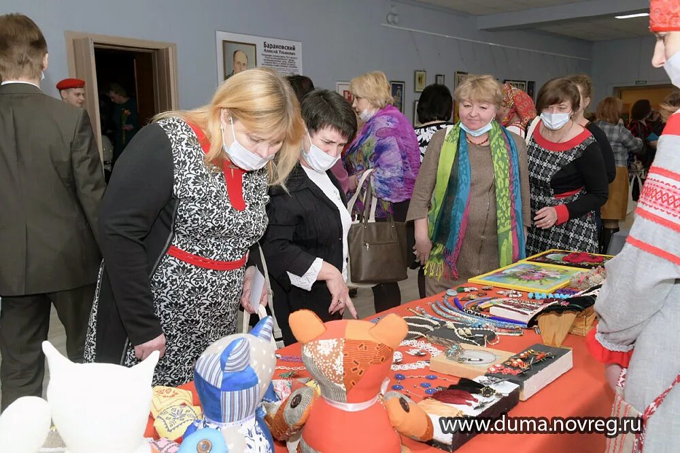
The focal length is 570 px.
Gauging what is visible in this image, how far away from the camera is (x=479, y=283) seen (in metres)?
2.12

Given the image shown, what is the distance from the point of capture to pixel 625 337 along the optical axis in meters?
1.03

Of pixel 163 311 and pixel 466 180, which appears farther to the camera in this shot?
pixel 466 180

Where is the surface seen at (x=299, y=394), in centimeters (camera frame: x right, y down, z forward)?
(-7, 29, 99)

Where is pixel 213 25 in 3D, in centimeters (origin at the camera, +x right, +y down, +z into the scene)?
(-122, -193, 545)

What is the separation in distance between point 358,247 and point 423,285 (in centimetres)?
105

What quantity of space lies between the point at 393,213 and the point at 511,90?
1368mm

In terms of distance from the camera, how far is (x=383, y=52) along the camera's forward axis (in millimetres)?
7391

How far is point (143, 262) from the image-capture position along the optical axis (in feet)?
4.62

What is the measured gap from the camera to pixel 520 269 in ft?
7.44

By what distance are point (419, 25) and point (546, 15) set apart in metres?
2.04

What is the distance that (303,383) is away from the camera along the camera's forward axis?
1.16 m

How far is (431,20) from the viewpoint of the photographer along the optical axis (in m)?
8.13

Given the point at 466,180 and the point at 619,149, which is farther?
the point at 619,149

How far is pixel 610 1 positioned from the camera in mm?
7727

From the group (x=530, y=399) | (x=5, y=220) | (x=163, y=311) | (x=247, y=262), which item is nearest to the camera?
(x=530, y=399)

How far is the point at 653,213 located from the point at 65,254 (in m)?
2.07

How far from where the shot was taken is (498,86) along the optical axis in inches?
95.3

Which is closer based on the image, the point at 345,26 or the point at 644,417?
the point at 644,417

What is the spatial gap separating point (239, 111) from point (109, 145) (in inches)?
178

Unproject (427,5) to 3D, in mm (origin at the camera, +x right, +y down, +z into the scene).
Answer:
(1230, -3117, 7977)

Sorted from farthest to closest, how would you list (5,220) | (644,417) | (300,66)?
(300,66) > (5,220) > (644,417)

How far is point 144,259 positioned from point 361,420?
2.48 feet
